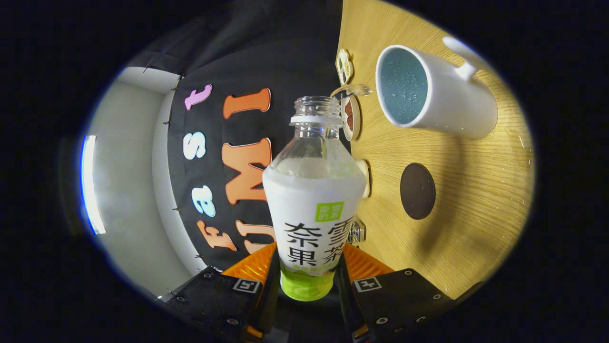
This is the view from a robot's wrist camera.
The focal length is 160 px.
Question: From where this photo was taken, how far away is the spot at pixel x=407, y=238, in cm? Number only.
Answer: 21.8

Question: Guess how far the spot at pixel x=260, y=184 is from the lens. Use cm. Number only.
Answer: 75.0

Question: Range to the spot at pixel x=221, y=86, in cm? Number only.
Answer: 72.5

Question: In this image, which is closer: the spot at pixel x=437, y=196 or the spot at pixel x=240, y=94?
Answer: spot at pixel x=437, y=196

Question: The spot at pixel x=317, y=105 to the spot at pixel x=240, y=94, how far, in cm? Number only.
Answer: 90.4

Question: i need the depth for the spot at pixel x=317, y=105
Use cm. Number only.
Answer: 7.7

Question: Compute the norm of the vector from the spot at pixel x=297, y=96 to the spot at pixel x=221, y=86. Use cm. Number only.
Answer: 55.4

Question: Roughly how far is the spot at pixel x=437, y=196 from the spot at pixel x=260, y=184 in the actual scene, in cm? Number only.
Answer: 72.5

